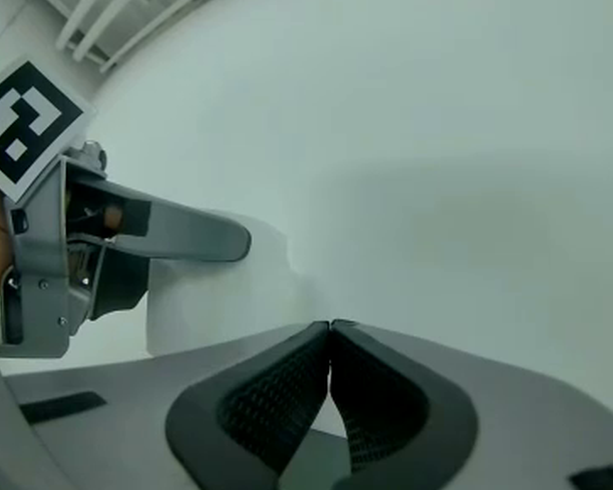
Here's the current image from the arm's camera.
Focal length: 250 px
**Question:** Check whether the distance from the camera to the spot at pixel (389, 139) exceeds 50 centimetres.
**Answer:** No

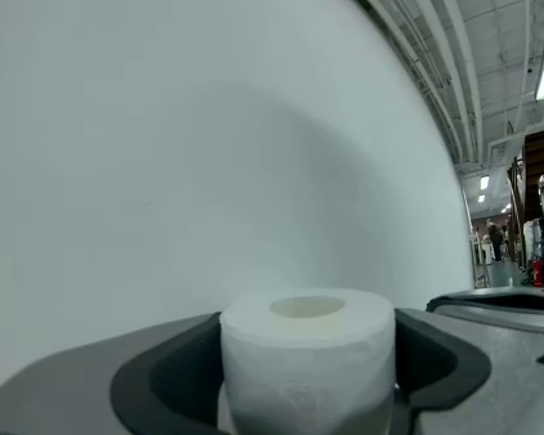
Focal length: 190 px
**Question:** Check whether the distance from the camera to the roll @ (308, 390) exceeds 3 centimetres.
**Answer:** Yes

